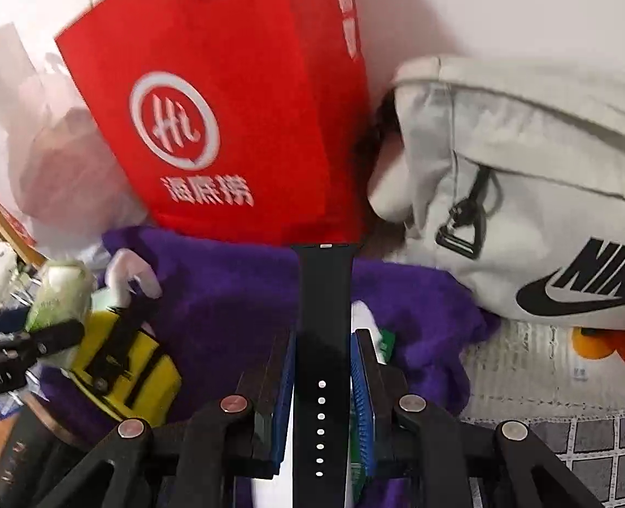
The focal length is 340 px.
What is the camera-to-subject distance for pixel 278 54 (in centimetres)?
16.5

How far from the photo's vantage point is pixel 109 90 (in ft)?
0.711

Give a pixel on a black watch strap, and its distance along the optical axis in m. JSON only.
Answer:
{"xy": [320, 374], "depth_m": 0.108}

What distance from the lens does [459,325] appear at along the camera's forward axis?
7.64 inches

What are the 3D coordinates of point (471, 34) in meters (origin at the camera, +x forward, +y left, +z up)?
(0.211, -0.129, 0.181)

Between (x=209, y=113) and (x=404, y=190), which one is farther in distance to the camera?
(x=404, y=190)

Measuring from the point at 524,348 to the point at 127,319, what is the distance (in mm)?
319

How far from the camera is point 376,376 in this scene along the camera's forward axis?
0.283 feet

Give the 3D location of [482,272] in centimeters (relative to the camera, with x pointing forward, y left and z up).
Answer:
(20.7, -11.4, -1.2)

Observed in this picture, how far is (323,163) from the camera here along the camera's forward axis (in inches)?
8.56

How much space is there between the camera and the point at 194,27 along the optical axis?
0.161 metres

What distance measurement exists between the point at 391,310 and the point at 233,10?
0.223m

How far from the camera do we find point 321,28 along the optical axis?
0.175 meters

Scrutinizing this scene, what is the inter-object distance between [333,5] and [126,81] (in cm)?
16.2

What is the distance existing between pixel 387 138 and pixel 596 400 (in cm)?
26.5

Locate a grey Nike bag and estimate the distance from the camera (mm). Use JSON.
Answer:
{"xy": [577, 203], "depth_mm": 149}

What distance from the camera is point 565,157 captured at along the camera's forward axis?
5.68 inches

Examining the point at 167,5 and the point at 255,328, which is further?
the point at 255,328

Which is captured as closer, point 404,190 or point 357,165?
point 404,190
